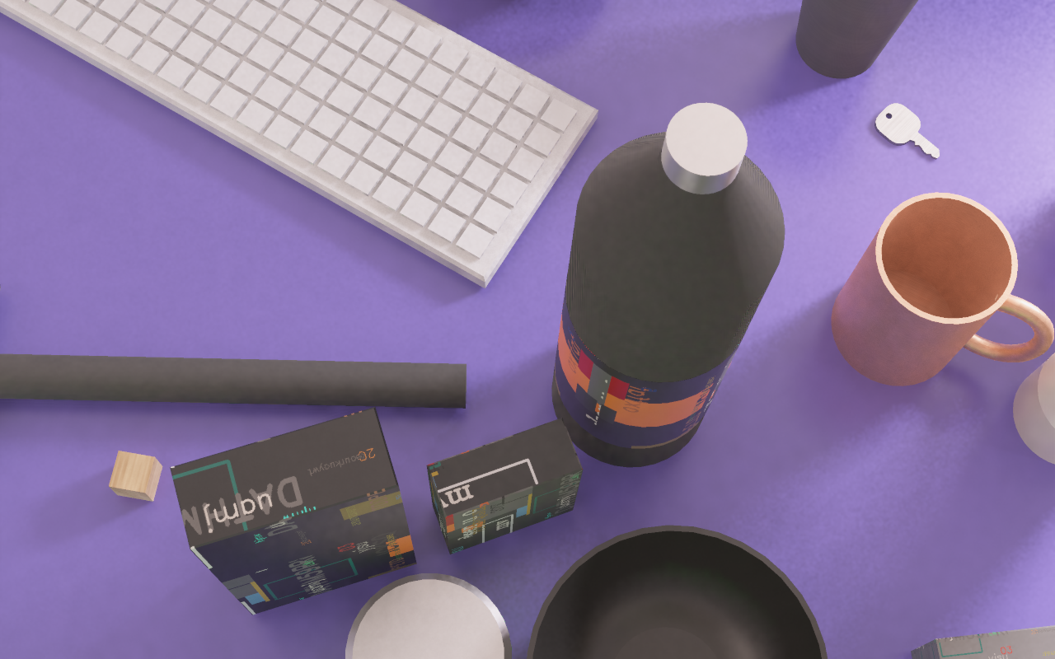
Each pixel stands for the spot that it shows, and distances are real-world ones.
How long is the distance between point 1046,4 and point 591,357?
17.45 inches

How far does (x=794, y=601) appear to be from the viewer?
0.749m

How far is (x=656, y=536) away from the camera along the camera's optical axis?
29.86 inches

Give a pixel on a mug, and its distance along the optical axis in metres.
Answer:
[938,278], 0.845 metres

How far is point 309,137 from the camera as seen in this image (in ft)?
2.832

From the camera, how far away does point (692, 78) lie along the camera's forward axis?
2.962ft

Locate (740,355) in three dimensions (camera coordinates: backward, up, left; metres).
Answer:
(-0.842, -0.015, -0.122)

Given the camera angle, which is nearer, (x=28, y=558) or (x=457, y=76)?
(x=28, y=558)

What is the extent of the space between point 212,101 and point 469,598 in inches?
13.17

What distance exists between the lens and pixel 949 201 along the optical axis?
76.8 cm

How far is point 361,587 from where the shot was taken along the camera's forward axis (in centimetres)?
79.1

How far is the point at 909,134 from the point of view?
890mm

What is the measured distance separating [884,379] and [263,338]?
1.159ft

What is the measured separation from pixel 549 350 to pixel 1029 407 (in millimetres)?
268

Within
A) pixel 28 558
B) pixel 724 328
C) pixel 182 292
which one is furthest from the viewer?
pixel 182 292

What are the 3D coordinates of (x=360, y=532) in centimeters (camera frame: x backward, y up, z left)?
(-68.7, -9.5, 7.8)

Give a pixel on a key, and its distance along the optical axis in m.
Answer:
[903,128], 0.891 m

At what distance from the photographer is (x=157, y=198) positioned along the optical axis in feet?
2.840

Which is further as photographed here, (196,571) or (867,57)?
(867,57)
